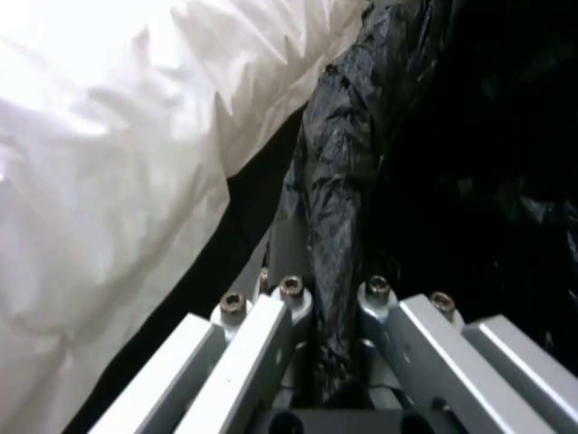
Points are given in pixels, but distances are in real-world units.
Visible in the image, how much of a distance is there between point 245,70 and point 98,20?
0.172 m

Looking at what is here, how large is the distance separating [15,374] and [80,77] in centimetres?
19.1

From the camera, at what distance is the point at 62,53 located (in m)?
0.256

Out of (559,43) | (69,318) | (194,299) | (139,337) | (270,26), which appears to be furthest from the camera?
(270,26)

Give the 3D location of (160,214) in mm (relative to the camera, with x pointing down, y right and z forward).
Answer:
(-2, -132, 305)

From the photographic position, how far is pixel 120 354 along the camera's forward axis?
1.033ft

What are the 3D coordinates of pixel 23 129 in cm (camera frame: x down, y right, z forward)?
(-5.1, -20.8, 22.9)

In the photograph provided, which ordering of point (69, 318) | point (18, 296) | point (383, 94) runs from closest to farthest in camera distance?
1. point (383, 94)
2. point (18, 296)
3. point (69, 318)

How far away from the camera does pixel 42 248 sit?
0.237 meters

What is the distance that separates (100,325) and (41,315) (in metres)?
0.050

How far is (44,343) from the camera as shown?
0.248 m

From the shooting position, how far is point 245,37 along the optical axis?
1.341 feet

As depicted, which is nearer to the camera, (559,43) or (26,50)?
(559,43)

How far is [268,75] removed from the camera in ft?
1.438

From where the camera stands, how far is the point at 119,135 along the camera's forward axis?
276mm

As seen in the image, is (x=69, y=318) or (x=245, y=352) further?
(x=69, y=318)

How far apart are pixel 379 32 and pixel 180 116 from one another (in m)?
0.251

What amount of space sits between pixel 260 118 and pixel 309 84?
0.158 metres

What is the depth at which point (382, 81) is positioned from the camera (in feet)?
0.388

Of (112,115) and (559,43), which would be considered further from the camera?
(112,115)

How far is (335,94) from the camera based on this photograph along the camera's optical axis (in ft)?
0.393

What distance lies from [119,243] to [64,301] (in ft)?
0.182

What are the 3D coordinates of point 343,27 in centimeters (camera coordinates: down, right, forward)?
(-30.9, 12.1, 63.6)
